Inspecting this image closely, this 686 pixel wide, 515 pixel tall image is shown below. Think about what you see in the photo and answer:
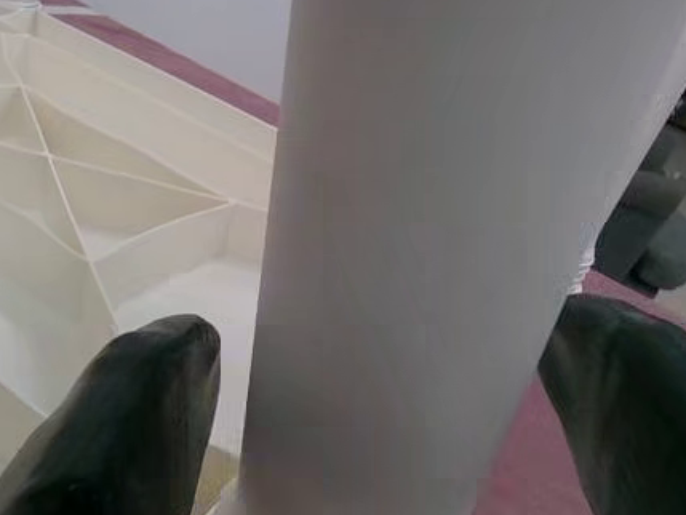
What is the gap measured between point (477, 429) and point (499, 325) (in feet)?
0.050

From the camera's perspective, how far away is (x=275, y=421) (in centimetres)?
8.4

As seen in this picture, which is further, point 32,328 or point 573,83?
point 32,328

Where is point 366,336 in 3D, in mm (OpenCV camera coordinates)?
(3, 9, 73)

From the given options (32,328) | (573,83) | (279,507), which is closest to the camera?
(573,83)

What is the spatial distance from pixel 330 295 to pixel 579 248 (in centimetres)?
2.9

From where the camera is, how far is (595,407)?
3.24 inches

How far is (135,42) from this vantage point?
671mm

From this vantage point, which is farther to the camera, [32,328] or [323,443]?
[32,328]

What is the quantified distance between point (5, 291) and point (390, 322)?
23.8 cm

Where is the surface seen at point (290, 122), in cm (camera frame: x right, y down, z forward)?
(-0.6, -1.5, 7.3)

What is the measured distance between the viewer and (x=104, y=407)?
0.224 feet

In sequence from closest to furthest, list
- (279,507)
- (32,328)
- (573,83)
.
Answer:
(573,83)
(279,507)
(32,328)

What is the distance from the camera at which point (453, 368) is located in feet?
0.245

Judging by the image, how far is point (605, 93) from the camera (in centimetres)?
6.4

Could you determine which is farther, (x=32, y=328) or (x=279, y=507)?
(x=32, y=328)

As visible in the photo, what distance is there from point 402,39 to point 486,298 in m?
0.028

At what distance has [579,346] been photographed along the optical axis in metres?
0.086

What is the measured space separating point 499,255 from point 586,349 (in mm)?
25

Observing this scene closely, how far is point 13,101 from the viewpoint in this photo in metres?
0.396

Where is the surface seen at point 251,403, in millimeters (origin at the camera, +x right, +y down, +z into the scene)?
(-13, 20, 89)

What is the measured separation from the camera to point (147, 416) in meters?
0.070
